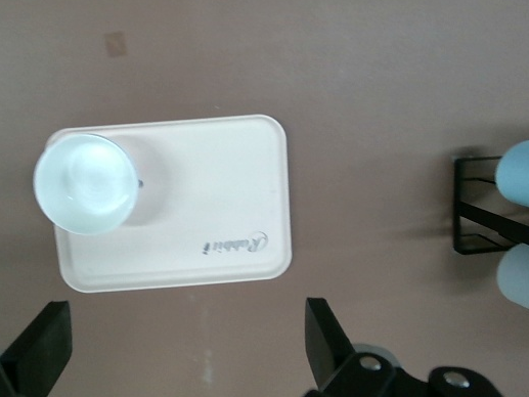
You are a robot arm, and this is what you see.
**Teleop here, how wide is the white bowl at (x=85, y=177) so I can set the jaws in inches? Number only.**
4.7

